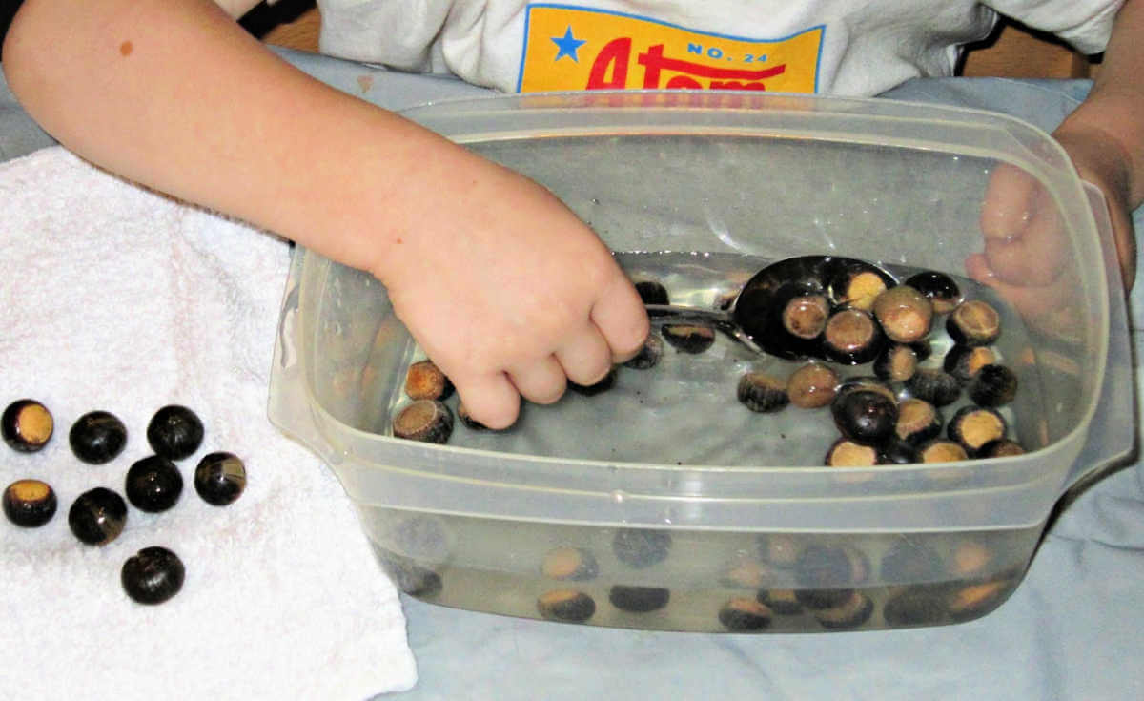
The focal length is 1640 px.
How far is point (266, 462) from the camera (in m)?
0.582
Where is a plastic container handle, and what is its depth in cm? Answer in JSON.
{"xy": [1116, 375], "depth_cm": 50.5}
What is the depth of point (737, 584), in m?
0.523
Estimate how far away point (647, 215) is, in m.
0.631
